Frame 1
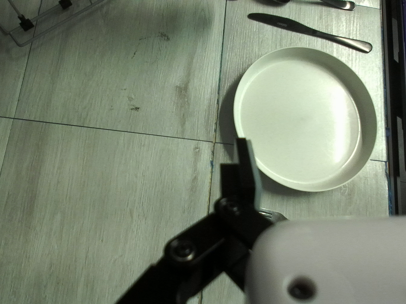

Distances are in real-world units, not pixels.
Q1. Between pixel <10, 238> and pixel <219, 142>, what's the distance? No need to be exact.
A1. around 33 centimetres

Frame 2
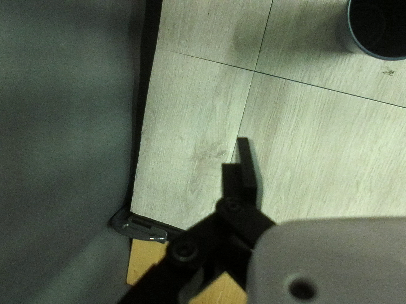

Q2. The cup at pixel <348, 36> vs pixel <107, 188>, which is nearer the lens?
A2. the cup at pixel <348, 36>

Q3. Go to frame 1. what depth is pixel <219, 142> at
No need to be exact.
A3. around 50 centimetres

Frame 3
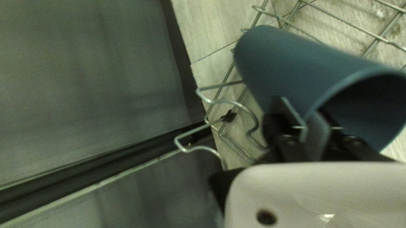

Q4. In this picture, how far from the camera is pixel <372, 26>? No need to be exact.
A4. around 22 centimetres

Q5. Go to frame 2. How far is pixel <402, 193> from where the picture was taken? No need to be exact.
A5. around 43 centimetres

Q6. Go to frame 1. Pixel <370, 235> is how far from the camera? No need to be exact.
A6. around 7 centimetres

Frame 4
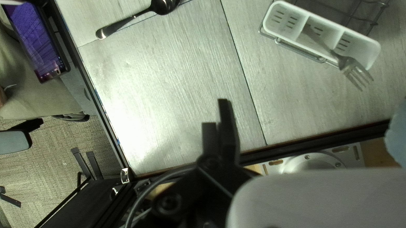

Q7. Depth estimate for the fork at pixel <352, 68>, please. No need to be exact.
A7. around 36 centimetres

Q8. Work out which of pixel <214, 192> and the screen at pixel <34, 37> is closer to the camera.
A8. pixel <214, 192>

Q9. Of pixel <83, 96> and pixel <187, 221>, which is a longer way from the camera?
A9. pixel <83, 96>

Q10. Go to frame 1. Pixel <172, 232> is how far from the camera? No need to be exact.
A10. around 46 centimetres

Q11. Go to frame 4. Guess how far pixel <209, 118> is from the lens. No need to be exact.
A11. around 56 centimetres

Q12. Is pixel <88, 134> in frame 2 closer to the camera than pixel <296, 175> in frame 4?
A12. no

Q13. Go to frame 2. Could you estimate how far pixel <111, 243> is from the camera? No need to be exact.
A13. around 54 centimetres

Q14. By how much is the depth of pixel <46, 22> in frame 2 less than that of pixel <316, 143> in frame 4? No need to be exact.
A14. 20 centimetres

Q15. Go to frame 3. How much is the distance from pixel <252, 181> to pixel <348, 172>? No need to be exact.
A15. around 3 centimetres

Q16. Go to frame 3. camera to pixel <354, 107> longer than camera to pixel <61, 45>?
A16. no

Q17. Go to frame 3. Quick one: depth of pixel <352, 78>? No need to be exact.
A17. around 12 centimetres

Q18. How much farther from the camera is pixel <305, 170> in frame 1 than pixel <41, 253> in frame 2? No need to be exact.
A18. 11 centimetres

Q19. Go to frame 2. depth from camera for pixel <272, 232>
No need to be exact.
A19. around 8 centimetres

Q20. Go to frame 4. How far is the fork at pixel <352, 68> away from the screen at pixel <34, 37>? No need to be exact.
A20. around 63 centimetres

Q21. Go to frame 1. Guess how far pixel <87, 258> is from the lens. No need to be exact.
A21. around 44 centimetres

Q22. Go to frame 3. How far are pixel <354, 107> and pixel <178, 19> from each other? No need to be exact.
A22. around 30 centimetres

